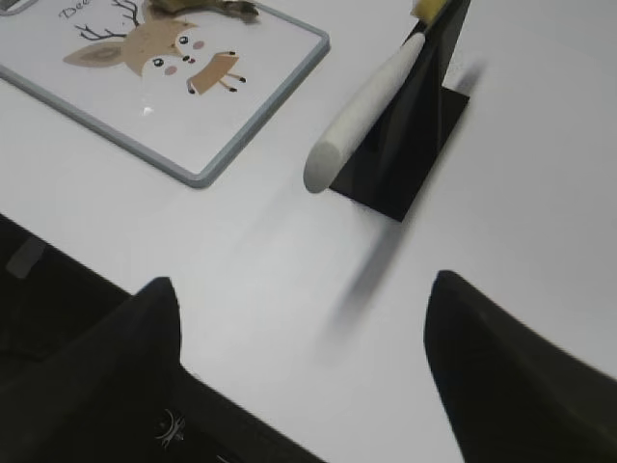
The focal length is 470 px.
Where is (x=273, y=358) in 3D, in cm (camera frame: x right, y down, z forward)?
(-2.8, 10.9, 35.8)

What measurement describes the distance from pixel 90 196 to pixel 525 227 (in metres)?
0.38

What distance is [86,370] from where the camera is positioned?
3.05 inches

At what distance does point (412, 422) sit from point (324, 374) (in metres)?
0.07

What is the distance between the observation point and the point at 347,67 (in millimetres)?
503

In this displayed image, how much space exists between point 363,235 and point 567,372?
0.33 m

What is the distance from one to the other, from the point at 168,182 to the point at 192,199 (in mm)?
29

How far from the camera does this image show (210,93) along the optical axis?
476 millimetres

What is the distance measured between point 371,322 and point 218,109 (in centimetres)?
25.2

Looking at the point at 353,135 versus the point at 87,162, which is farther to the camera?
the point at 87,162

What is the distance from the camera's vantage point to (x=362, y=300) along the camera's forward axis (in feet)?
1.25

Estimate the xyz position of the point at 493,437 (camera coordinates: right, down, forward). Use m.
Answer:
(0.033, 0.041, 0.087)

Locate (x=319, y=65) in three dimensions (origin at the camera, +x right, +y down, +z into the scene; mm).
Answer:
(10, -157, 503)

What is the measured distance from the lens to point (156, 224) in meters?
0.41

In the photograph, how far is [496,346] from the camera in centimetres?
8.6

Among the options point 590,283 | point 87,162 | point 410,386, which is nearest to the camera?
point 410,386

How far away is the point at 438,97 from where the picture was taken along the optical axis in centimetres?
39.5

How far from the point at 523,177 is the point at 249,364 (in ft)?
0.97

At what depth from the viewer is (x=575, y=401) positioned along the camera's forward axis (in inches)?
2.73

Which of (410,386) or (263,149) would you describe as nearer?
(410,386)

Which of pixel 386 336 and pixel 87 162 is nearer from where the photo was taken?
pixel 386 336

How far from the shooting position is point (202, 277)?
0.39 meters

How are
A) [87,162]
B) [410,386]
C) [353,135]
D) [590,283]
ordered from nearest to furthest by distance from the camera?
[353,135], [410,386], [590,283], [87,162]
